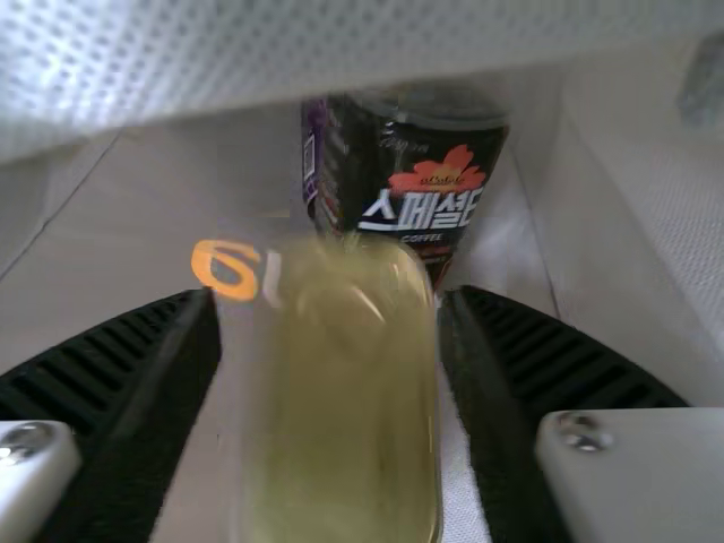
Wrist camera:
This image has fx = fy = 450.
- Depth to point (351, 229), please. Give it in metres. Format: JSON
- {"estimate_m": 0.180}
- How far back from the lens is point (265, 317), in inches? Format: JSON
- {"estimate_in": 10.0}
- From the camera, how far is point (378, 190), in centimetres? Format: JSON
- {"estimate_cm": 16.5}
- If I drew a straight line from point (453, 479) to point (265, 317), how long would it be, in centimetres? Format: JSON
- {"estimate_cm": 13.0}
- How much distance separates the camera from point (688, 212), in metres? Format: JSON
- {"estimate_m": 0.262}
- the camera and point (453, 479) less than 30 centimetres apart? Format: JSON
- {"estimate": true}
